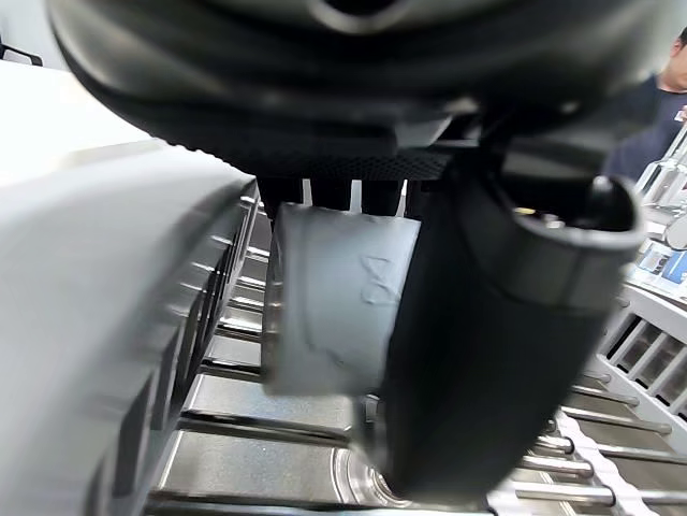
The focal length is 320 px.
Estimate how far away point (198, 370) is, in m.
0.12
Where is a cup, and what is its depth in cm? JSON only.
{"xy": [338, 290], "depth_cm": 9.2}
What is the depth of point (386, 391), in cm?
6.9
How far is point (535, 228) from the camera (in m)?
0.05
